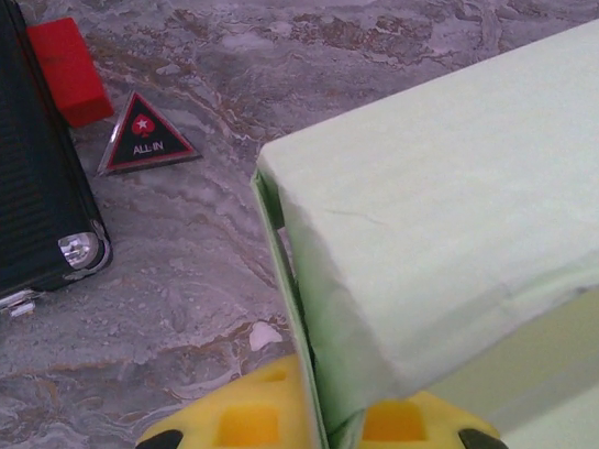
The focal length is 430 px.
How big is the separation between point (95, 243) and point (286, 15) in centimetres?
22.9

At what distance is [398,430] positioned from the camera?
0.226 ft

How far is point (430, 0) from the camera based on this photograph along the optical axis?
366mm

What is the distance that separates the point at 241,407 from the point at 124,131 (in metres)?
0.269

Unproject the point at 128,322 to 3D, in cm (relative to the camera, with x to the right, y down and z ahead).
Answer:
(-11.1, 6.4, 28.3)

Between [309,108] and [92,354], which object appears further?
[309,108]

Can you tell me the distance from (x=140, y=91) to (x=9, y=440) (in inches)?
9.37

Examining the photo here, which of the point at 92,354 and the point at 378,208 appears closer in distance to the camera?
the point at 378,208

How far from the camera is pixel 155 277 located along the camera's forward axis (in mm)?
291

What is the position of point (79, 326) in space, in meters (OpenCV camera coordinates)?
(-0.140, 0.065, 0.278)

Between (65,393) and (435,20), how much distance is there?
0.394 metres

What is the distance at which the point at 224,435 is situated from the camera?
0.067m

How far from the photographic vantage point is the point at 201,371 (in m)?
0.284

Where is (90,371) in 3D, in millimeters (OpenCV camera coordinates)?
(-132, 93, 274)

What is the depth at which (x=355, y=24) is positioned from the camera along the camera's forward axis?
0.350m

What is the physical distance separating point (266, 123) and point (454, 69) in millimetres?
168

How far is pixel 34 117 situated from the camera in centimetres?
23.7

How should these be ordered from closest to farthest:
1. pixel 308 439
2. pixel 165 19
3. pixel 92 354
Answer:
pixel 308 439, pixel 92 354, pixel 165 19

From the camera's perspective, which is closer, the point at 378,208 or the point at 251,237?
the point at 378,208

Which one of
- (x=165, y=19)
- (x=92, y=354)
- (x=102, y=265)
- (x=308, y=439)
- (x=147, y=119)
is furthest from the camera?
(x=165, y=19)

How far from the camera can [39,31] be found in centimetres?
27.9

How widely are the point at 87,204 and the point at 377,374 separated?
9.32 inches

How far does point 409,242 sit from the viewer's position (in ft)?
0.228
